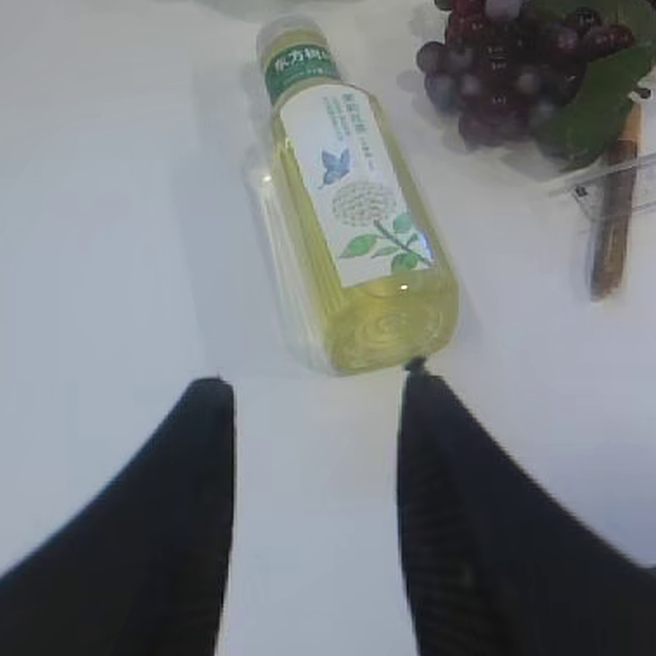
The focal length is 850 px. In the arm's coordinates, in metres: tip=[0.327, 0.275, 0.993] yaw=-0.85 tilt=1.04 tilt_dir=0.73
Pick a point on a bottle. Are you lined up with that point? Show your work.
Bottle: pixel (348, 205)
Spot straight below the gripper: below the picture
Gap right in the picture ≈ 0.014 m
Gap up in the picture ≈ 0.186 m
Picture right, in the arm's axes = (cos(yaw), sin(yaw)) = (cos(-0.85), sin(-0.85)) = (0.660, -0.751)
Picture up, in the arm's axes = (-sin(yaw), cos(yaw)) = (0.751, 0.660)
Move = gap right × picture right + gap up × picture up = 0.014 × (0.660, -0.751) + 0.186 × (0.751, 0.660) = (0.149, 0.112) m
New position = tip + move = (0.327, 0.275) + (0.149, 0.112) = (0.476, 0.387) m
Length of the move = √(0.149² + 0.112²) = 0.186 m
Lined up (within 0.02 m)? 0.186 ≥ 0.02, so no
